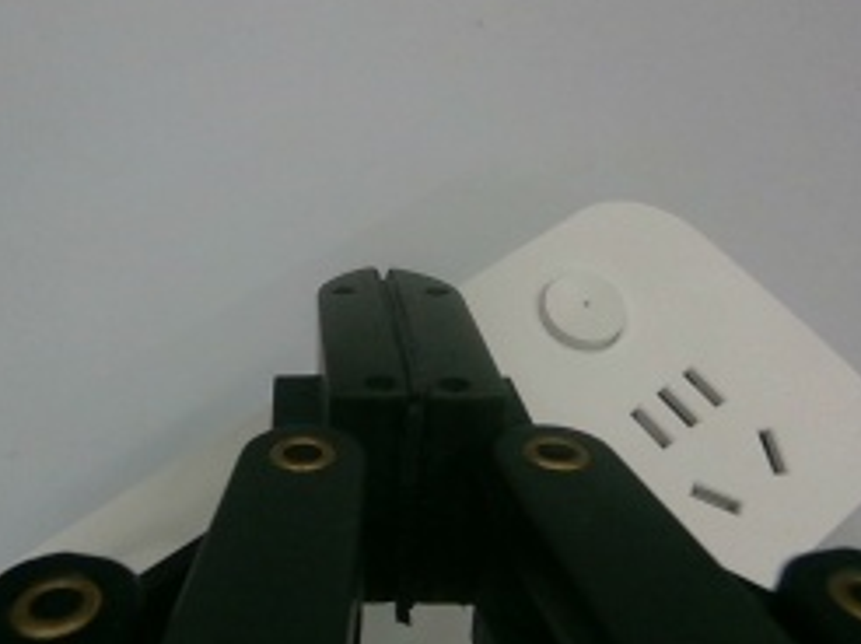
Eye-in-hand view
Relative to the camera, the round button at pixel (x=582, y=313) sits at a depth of 5 in.
